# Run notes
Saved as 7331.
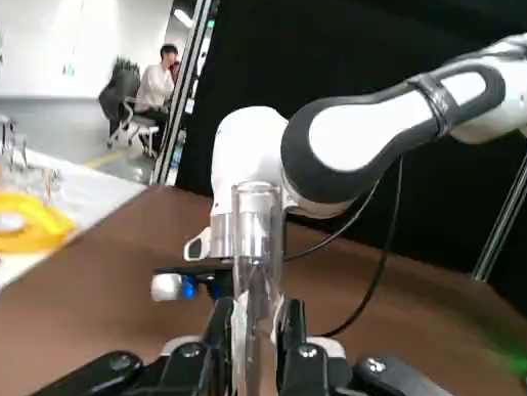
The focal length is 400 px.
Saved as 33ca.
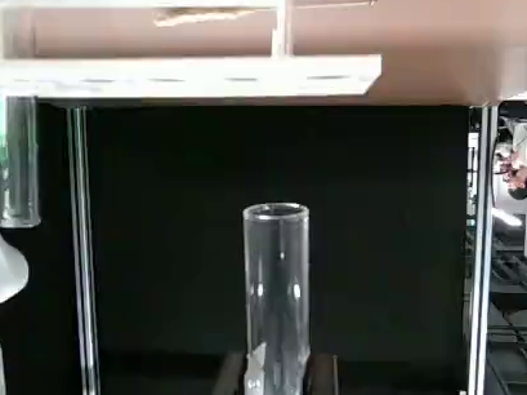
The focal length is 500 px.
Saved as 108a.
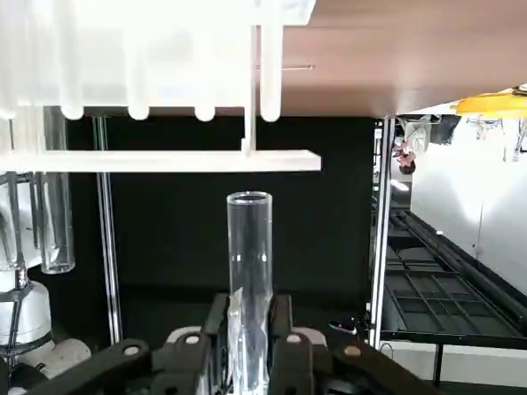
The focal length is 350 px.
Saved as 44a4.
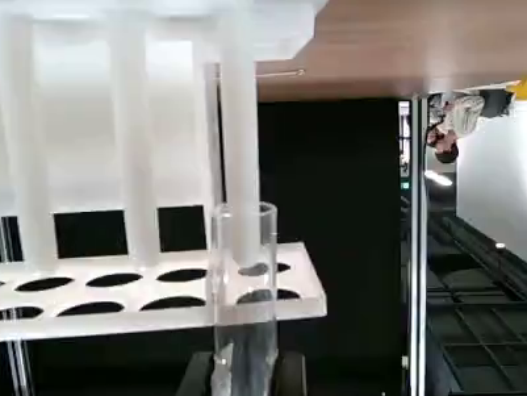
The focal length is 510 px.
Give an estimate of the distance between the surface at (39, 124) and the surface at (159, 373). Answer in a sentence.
The distance from the surface at (39, 124) to the surface at (159, 373) is 144.6 centimeters.

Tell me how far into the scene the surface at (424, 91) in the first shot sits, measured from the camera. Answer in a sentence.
From where the picture was taken, the surface at (424, 91) in the first shot is about 39.2 centimeters away.

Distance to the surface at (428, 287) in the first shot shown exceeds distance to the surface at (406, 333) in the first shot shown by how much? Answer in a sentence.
The distance from the camera to the surface at (428, 287) in the first shot shown exceeds that to the surface at (406, 333) in the first shot shown by 28.3 centimeters.

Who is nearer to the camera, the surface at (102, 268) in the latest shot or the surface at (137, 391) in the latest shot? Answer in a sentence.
Comparing the surface at (102, 268) in the latest shot and the surface at (137, 391) in the latest shot, the smaller distance from the camera belongs to the surface at (102, 268) in the latest shot.

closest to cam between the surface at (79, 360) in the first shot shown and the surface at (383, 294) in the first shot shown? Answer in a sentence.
From the camera's viewpoint, the closer of the surface at (79, 360) in the first shot shown and the surface at (383, 294) in the first shot shown is the surface at (79, 360) in the first shot shown.

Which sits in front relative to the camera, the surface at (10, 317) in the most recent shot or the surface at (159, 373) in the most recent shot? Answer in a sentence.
Of the surface at (10, 317) in the most recent shot and the surface at (159, 373) in the most recent shot, the lower depth value goes to the surface at (10, 317) in the most recent shot.

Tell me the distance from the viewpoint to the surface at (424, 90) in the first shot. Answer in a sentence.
Along the camera's viewing axis, the surface at (424, 90) in the first shot is 39.2 centimeters out.

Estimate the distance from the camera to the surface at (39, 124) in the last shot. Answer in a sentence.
The estimated depth of the surface at (39, 124) in the last shot from the camera is 14.5 centimeters.

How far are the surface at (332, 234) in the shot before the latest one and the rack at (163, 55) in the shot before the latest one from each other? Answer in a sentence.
The vector from the surface at (332, 234) in the shot before the latest one to the rack at (163, 55) in the shot before the latest one has a length of 128.5 centimeters.

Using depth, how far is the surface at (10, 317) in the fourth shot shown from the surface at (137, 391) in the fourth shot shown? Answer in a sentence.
The distance separating the surface at (10, 317) in the fourth shot shown and the surface at (137, 391) in the fourth shot shown is roughly 143.4 centimeters.

